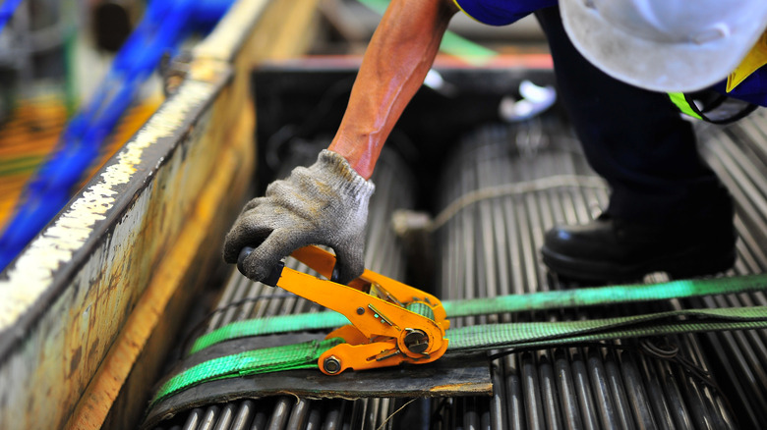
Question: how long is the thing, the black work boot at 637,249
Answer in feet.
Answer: 0.9

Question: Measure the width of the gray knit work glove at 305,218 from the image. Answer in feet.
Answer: 0.4

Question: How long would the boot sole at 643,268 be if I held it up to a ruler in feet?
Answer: 0.8

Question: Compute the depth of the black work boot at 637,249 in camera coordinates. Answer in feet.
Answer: 4.7

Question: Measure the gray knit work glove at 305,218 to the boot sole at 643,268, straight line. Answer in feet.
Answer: 1.7

